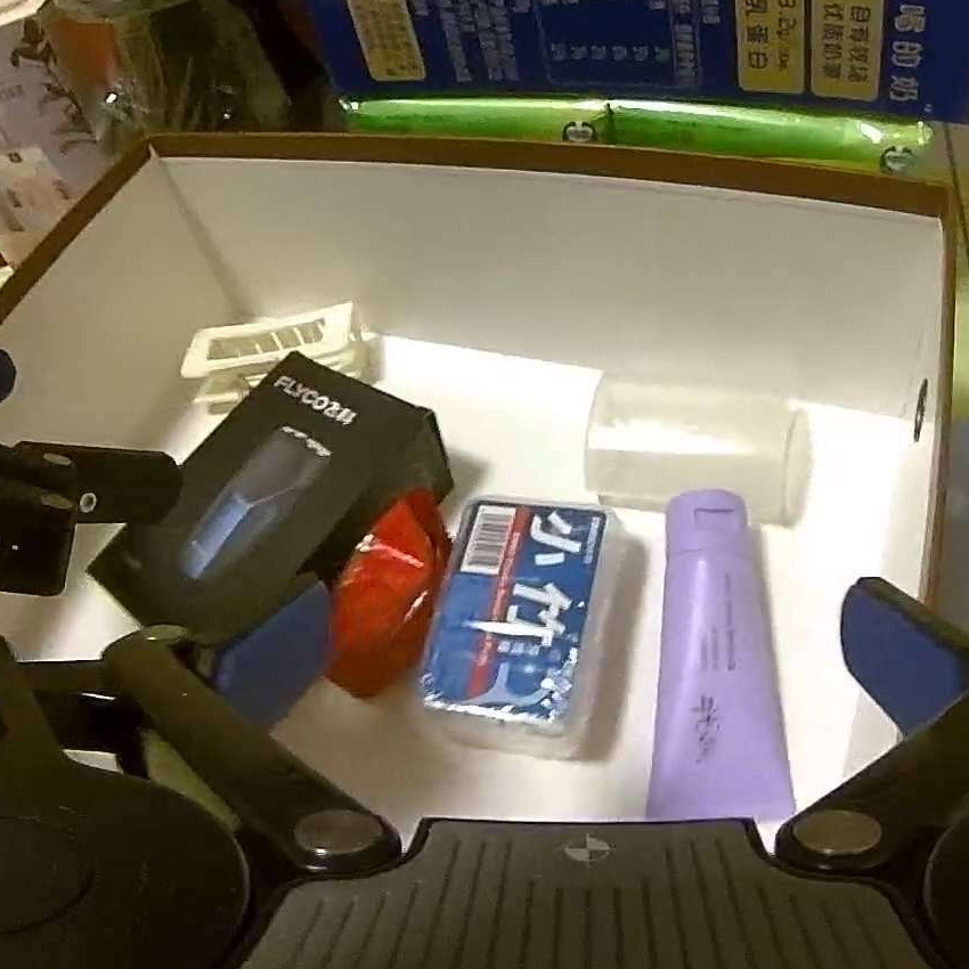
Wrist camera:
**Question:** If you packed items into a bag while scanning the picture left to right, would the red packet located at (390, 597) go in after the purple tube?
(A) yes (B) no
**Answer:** B

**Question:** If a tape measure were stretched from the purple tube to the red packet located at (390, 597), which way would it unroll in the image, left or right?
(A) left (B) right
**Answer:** A

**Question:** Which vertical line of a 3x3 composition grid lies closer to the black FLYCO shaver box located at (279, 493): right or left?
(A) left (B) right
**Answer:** A

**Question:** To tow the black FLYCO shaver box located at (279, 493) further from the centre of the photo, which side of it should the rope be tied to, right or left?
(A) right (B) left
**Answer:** B

